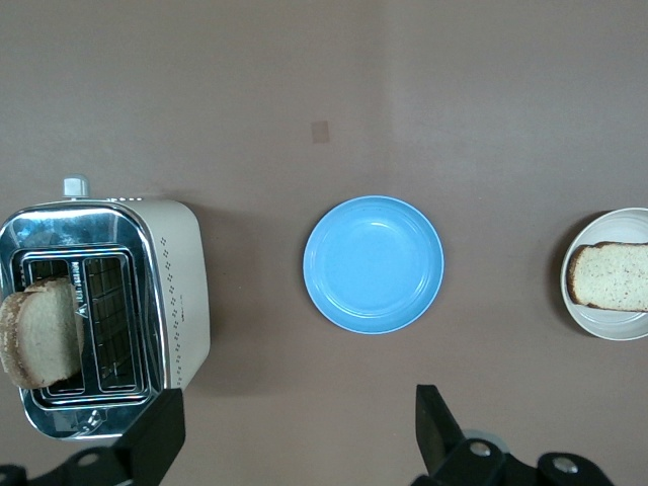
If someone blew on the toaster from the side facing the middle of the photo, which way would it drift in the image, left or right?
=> left
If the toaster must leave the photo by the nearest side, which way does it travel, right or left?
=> left
